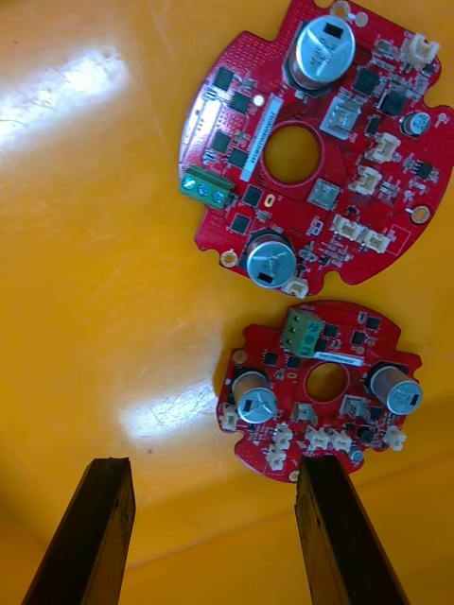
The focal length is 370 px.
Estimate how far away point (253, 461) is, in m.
0.171
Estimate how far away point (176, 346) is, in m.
0.160
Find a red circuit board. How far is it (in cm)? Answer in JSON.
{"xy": [254, 446], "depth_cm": 16.9}
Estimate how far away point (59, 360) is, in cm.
15.8
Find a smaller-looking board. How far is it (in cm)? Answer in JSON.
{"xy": [284, 395], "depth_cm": 16.5}
